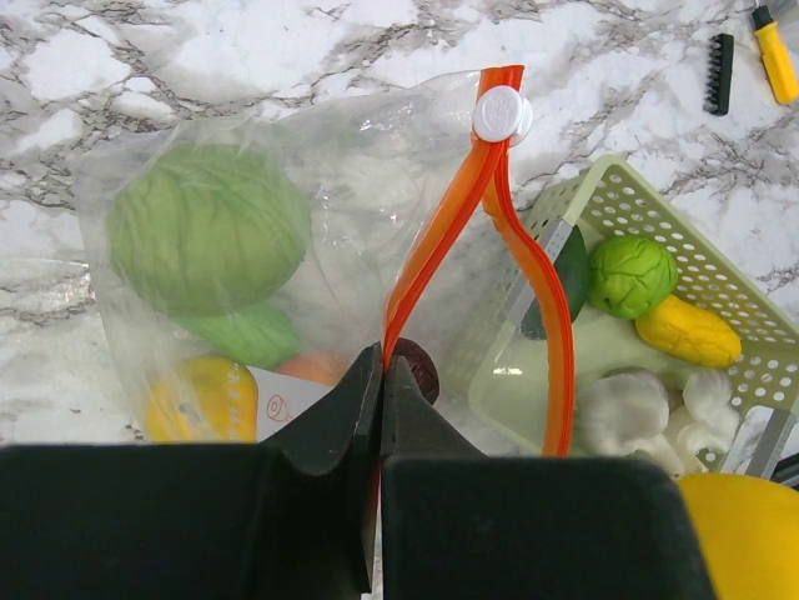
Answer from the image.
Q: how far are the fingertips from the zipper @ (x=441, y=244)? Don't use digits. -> Four centimetres.
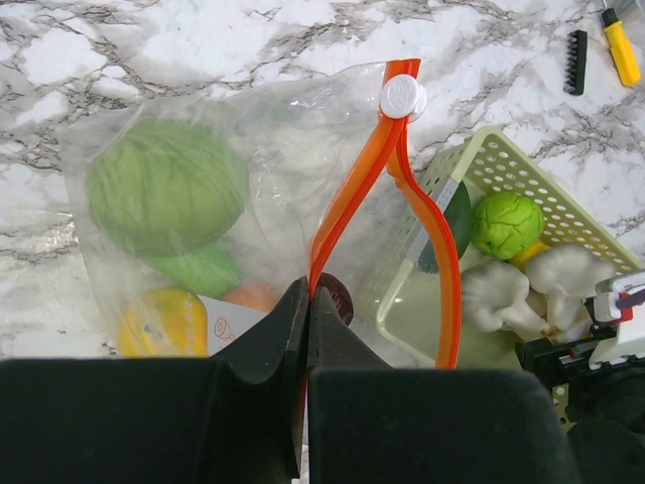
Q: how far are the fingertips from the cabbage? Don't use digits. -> Twenty centimetres.
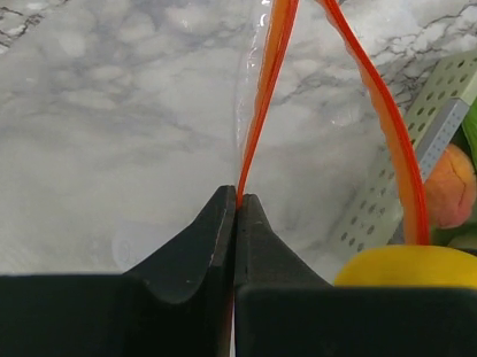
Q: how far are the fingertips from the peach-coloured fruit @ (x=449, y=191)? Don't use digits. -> Twenty-three centimetres.
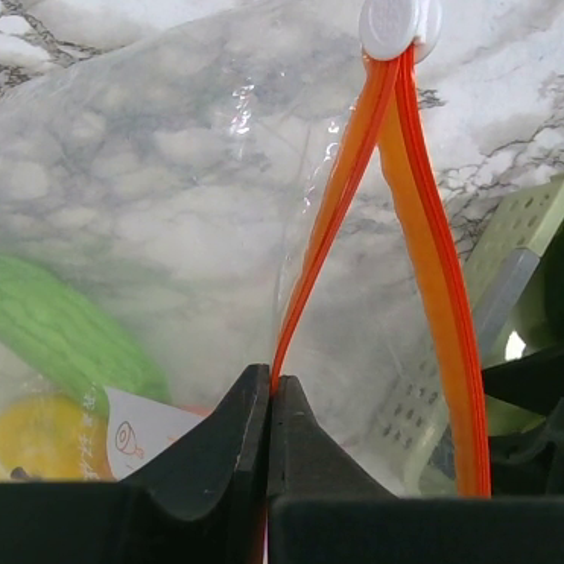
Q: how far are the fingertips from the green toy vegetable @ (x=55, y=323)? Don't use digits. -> Seventeen centimetres.
